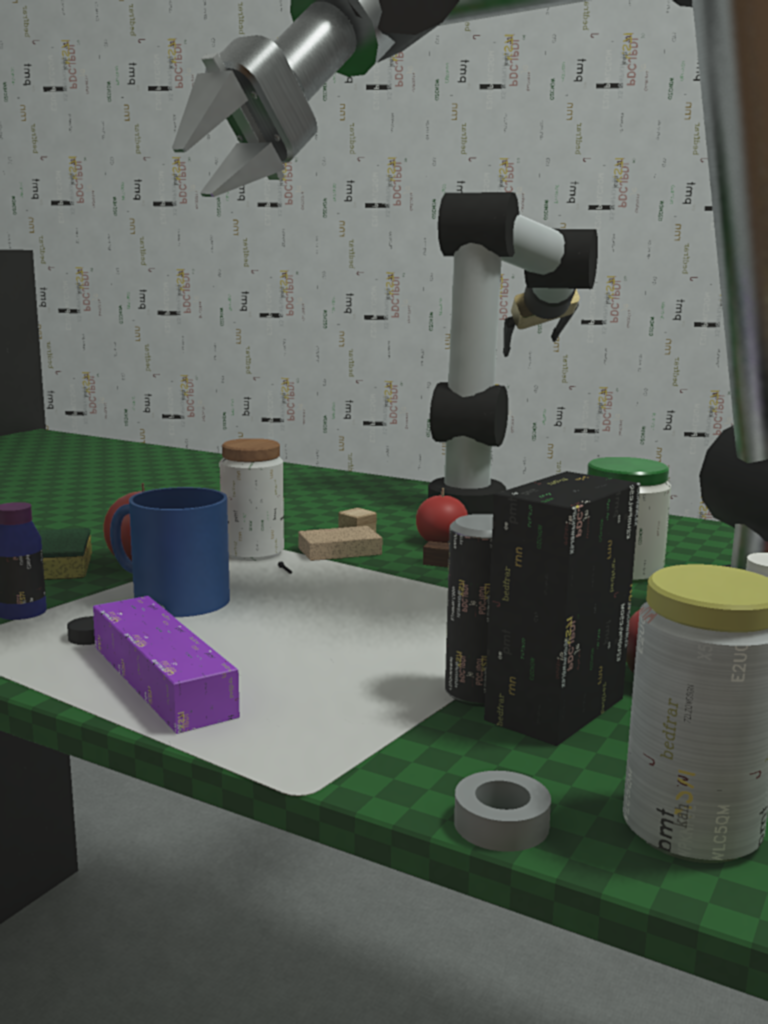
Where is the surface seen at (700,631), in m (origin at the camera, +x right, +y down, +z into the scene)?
(0.163, 0.062, 0.509)

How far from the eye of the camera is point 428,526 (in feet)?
3.623

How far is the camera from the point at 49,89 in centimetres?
326.5

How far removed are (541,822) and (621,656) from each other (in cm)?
20.3

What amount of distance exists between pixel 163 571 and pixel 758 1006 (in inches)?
57.06

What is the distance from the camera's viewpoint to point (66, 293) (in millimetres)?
3429

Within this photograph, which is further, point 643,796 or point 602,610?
point 602,610

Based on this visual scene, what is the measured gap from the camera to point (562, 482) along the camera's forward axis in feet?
2.280

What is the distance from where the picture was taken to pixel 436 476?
11.241 feet

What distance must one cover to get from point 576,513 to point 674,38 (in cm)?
287.2

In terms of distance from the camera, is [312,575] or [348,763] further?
[312,575]

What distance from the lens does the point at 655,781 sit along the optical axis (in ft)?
1.765

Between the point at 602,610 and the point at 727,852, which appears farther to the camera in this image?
the point at 602,610

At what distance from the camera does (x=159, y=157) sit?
327.5 cm

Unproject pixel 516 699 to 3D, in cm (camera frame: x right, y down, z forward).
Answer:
(9.1, 12.9, 68.0)

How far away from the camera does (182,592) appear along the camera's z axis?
2.906ft

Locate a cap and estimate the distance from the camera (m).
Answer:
(81, 631), 0.822 m

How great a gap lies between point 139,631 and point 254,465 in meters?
0.312
